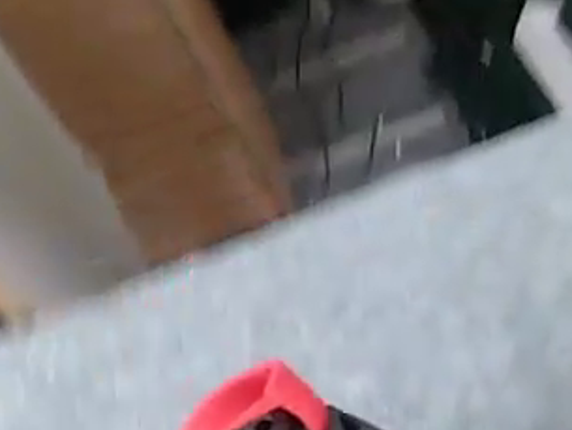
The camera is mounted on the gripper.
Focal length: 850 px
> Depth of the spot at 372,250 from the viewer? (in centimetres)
around 40.6 cm
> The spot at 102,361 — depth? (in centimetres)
around 46.1 cm
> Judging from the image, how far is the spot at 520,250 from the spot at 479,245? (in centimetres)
around 1.9 cm
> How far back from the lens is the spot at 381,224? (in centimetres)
around 41.0 cm
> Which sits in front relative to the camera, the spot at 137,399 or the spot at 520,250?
the spot at 520,250
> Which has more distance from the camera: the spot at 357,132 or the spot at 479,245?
the spot at 357,132
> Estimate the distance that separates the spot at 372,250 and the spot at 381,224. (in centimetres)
around 1.4 cm
